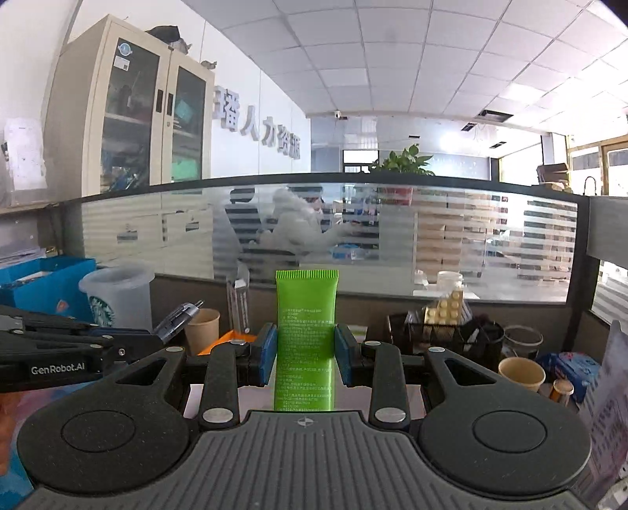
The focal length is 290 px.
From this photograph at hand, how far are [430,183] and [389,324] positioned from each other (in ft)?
0.823

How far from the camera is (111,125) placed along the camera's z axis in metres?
0.835

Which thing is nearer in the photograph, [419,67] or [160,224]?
[160,224]

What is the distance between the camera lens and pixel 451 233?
1.526 ft

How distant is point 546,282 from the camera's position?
1.375ft

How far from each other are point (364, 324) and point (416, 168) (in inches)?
41.06

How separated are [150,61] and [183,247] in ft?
3.185

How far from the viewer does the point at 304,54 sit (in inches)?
99.69

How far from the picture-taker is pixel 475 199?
441 mm

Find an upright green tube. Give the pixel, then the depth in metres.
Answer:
[305, 326], 0.138 metres

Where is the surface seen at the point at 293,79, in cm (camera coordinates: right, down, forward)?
(-12.1, -228.7, 319.9)

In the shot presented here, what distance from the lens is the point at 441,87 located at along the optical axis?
9.914ft

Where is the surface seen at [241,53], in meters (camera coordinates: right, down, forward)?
(-0.614, -2.095, 2.389)

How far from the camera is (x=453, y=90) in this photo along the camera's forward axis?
3046 millimetres

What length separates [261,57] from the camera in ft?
8.425

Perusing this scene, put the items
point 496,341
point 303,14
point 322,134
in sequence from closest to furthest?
point 496,341, point 303,14, point 322,134

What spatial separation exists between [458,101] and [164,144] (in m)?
4.045

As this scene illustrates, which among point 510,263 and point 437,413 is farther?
point 510,263
